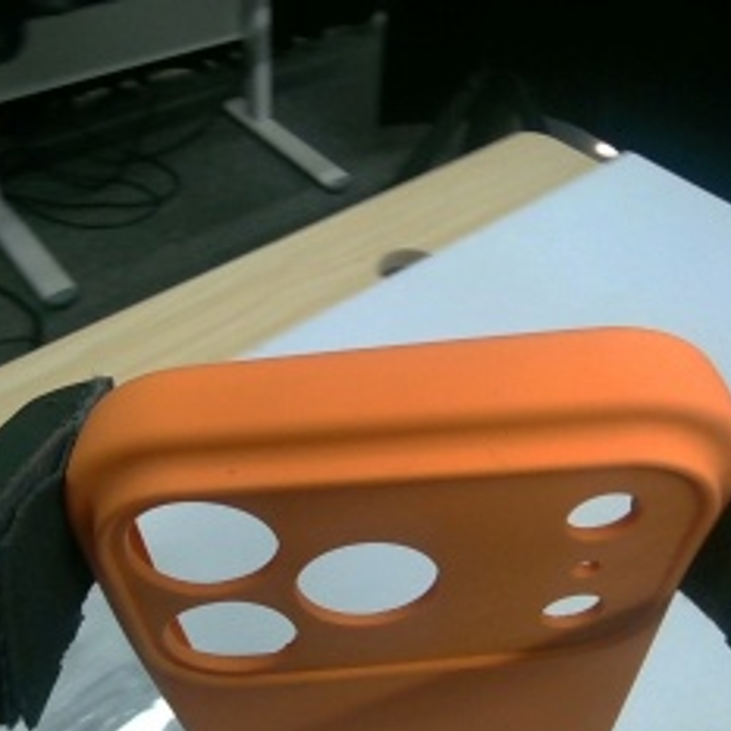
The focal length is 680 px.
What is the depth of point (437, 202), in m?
0.56
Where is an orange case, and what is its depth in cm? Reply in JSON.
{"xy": [434, 447], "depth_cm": 6.8}
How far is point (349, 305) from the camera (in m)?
0.44
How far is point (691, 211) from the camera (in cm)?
52.9
